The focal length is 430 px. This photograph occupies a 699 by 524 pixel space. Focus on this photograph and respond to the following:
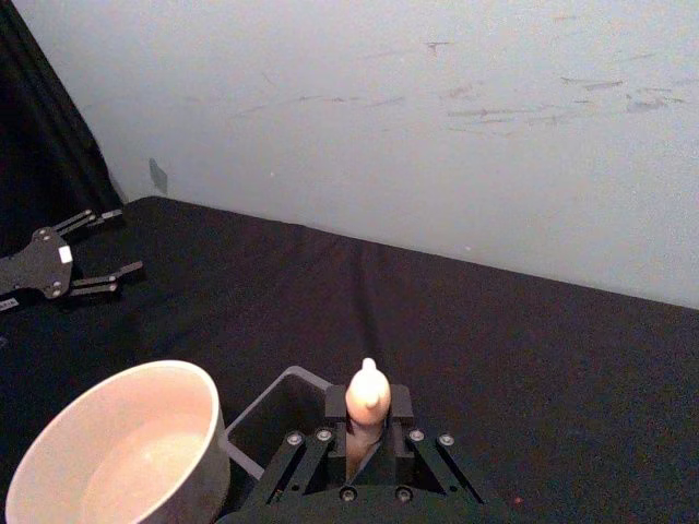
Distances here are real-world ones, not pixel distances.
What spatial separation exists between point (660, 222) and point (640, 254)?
3.4 cm

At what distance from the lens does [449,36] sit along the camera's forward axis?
351mm

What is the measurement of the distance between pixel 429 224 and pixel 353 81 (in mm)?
170

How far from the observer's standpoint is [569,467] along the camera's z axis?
266mm

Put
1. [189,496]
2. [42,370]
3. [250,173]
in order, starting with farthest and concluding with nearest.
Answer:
[250,173], [42,370], [189,496]

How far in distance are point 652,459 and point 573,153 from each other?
0.224 metres

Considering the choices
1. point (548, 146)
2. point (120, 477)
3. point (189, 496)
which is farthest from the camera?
point (548, 146)

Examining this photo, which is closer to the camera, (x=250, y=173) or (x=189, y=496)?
(x=189, y=496)

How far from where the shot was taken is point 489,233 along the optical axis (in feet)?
1.426

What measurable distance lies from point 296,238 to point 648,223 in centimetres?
39.1

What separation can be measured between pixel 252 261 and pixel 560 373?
1.243ft

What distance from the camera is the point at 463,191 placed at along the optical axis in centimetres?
42.6

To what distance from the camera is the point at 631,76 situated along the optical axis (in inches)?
11.50

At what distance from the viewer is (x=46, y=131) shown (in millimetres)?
838

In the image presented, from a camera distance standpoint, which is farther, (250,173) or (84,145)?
(84,145)

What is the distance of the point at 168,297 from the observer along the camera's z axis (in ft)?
1.756

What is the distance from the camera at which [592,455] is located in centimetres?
26.8

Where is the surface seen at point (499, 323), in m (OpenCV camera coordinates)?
(0.134, 0.054, 0.377)

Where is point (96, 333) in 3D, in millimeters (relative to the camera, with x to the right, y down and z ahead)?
(-293, 83, 500)

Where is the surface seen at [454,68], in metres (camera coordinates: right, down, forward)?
(0.092, -0.165, 0.363)

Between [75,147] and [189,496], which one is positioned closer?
[189,496]

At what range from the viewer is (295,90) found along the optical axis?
48.5cm

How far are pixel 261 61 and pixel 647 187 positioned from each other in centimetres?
40.6
